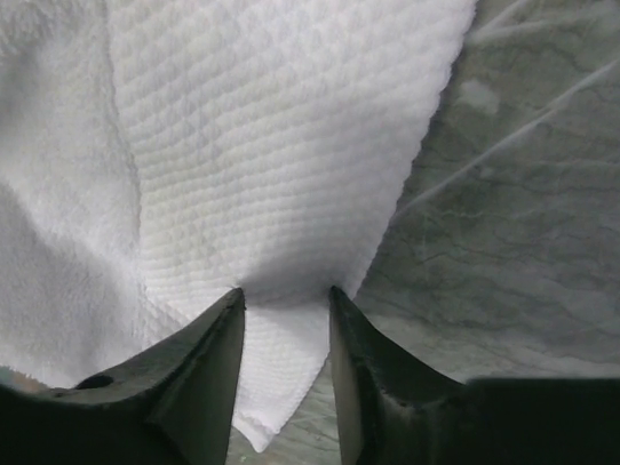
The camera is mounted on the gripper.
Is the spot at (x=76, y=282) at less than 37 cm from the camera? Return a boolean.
True
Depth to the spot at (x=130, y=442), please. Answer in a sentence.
The spot at (x=130, y=442) sits about 5.3 cm away.
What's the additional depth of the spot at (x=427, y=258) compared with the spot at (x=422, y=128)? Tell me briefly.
Around 2.7 cm, I think.
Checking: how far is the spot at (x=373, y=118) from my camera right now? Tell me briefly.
Somewhere near 10.0 cm.
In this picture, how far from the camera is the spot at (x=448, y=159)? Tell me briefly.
Around 10.6 cm.
